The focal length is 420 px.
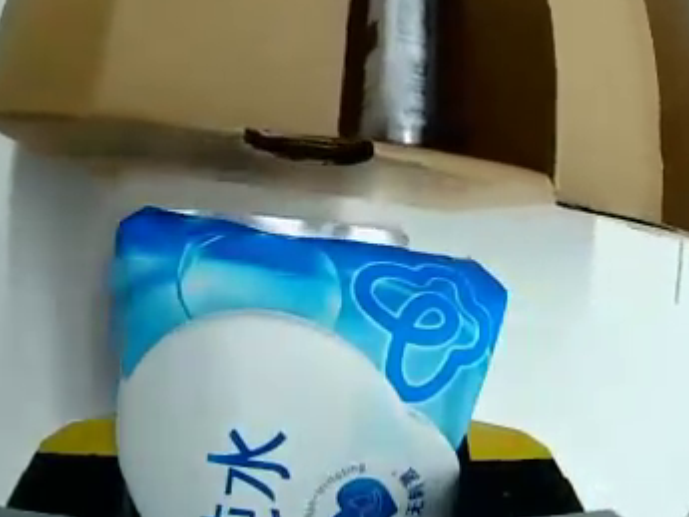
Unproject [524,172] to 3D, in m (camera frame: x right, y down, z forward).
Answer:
(0.050, -0.023, 0.107)

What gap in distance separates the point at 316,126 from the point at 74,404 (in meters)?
0.17

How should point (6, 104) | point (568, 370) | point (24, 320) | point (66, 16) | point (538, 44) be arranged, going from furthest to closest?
point (568, 370) → point (24, 320) → point (538, 44) → point (66, 16) → point (6, 104)

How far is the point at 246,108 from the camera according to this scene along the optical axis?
0.537 feet

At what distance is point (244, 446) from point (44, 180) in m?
0.15

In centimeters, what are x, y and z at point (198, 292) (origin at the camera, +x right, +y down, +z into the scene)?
(-2.7, 0.7, 7.5)

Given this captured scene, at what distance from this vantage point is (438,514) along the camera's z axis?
79 mm

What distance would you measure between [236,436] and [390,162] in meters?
0.07

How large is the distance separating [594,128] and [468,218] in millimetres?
89

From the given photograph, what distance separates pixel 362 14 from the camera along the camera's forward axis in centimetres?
17.6

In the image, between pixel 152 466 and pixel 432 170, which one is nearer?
pixel 152 466

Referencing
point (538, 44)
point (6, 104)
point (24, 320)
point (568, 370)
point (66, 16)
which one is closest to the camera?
point (6, 104)

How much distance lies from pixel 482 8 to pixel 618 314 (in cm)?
23.8

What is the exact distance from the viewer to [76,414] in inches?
6.13

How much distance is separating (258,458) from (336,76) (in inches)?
6.22

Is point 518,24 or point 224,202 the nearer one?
point 518,24

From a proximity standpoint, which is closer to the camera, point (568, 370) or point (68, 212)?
point (68, 212)

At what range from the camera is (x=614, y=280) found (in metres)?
0.26

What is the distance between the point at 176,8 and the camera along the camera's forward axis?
0.15 metres

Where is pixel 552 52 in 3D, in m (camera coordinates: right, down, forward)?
(0.069, -0.063, 0.111)

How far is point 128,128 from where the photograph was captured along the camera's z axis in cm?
8.0

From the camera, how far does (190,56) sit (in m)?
0.15

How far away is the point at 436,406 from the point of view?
8.5cm
